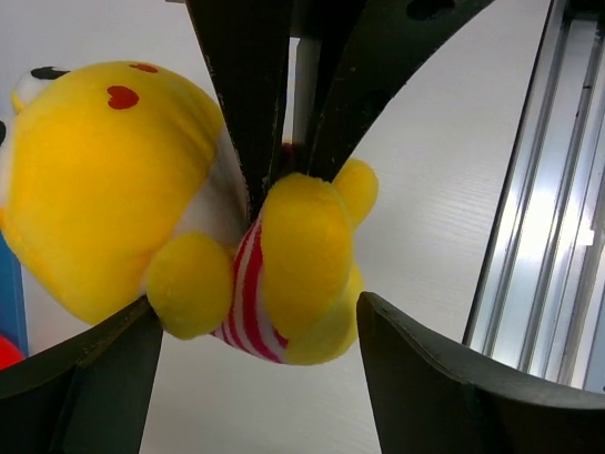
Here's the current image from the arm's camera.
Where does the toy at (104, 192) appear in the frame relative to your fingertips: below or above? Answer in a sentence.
The toy at (104, 192) appears above the fingertips in the frame.
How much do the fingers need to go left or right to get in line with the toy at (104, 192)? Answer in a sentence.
I'd say 4.8 centimeters left.
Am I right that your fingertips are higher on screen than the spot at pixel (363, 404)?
Yes.
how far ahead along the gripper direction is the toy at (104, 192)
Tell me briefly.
Approximately 1.8 centimeters.
